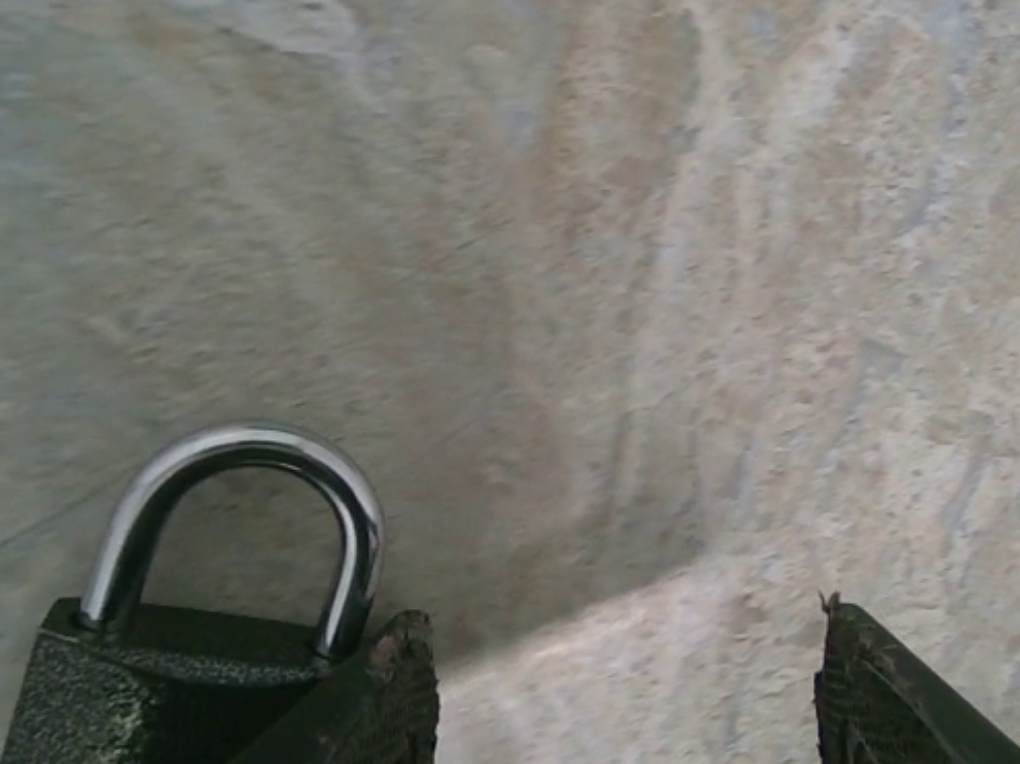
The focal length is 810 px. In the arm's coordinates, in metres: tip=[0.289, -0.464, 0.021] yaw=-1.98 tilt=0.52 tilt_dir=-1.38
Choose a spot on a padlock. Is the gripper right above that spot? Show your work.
Padlock: pixel (180, 732)
Going straight down, the gripper lands at: (589, 610)
Gap right in the image ≈ -0.046 m
Gap up in the image ≈ 0.002 m
Image right, in the arm's axes = (cos(yaw), sin(yaw)) = (cos(-1.98), sin(-1.98)) = (-0.398, -0.917)
Image up, in the arm's axes = (-sin(yaw), cos(yaw)) = (0.917, -0.398)
Move = gap right · image right + gap up · image up = -0.046 · (-0.398, -0.917) + 0.002 · (0.917, -0.398) = (0.020, 0.041) m
Goal = tip + move = (0.289, -0.464) + (0.020, 0.041) = (0.309, -0.423) m
Length of the move = √(0.020² + 0.041²) = 0.046 m
Lined up (within 0.02 m)? 0.046 ≥ 0.02, so no
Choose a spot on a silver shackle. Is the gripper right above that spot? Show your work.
Silver shackle: pixel (202, 454)
Going straight down, the gripper lands at: (589, 610)
Gap right in the image ≈ -0.042 m
Gap up in the image ≈ 0.026 m
Image right, in the arm's axes = (cos(yaw), sin(yaw)) = (cos(-1.98), sin(-1.98)) = (-0.398, -0.917)
Image up, in the arm's axes = (-sin(yaw), cos(yaw)) = (0.917, -0.398)
Move = gap right · image right + gap up · image up = -0.042 · (-0.398, -0.917) + 0.026 · (0.917, -0.398) = (0.041, 0.028) m
Goal = tip + move = (0.289, -0.464) + (0.041, 0.028) = (0.330, -0.436) m
Length of the move = √(0.041² + 0.028²) = 0.050 m
Lined up (within 0.02 m)? 0.050 ≥ 0.02, so no
